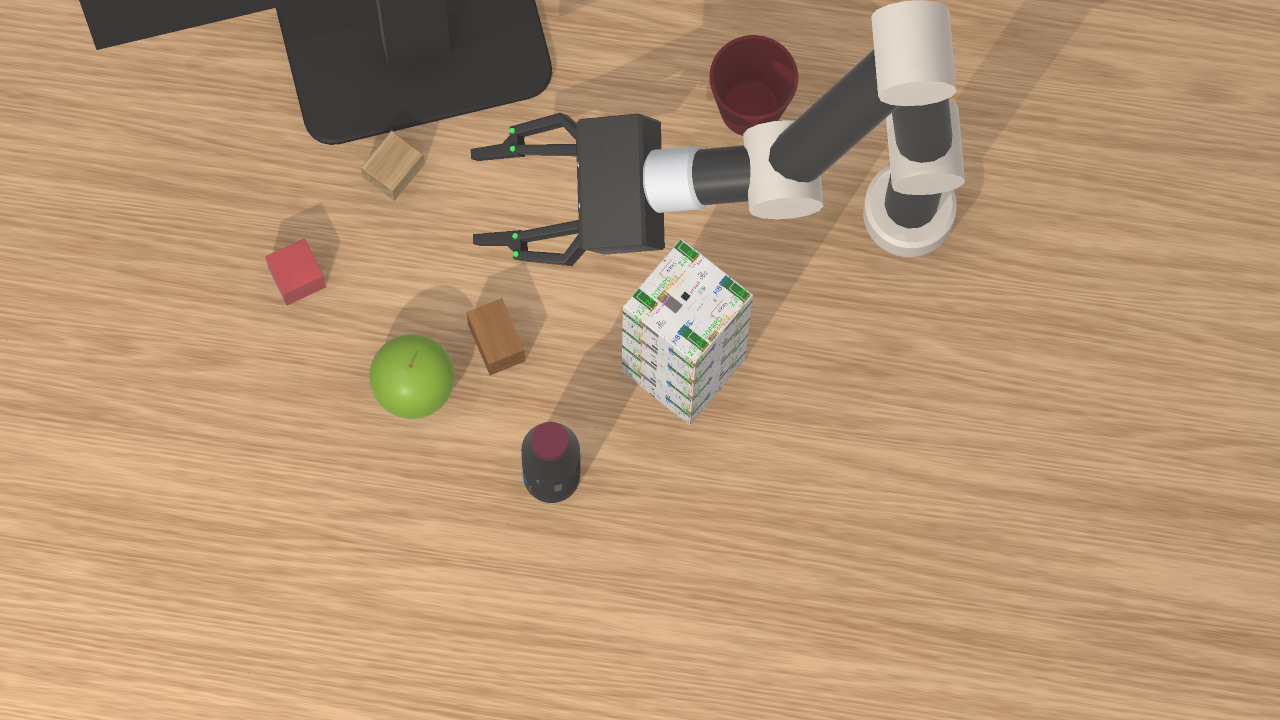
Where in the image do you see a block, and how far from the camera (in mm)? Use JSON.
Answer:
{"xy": [392, 165], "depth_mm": 3639}

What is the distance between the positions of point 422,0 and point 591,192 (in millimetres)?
229

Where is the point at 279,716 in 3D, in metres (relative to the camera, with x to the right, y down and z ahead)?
(-0.300, 0.297, 3.549)

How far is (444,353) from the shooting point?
11.741 ft

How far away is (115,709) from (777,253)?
0.682 metres

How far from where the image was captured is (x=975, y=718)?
3554mm

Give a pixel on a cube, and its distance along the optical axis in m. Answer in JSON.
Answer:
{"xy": [295, 271], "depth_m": 3.608}

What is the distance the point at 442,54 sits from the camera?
3686 millimetres

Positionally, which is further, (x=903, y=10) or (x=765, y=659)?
(x=765, y=659)

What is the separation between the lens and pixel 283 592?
357.6cm

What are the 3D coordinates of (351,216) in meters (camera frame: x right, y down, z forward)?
(-0.248, -0.123, 3.660)

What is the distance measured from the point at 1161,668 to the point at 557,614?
50.8 centimetres

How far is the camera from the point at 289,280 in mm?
3606

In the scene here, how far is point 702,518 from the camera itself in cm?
359.5

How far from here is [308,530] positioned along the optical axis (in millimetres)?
3589

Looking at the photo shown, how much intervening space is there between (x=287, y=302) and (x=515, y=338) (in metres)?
0.201

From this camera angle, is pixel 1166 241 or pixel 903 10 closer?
pixel 903 10

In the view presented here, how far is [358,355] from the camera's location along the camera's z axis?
3.629 meters

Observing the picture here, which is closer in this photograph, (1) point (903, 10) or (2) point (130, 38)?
(1) point (903, 10)
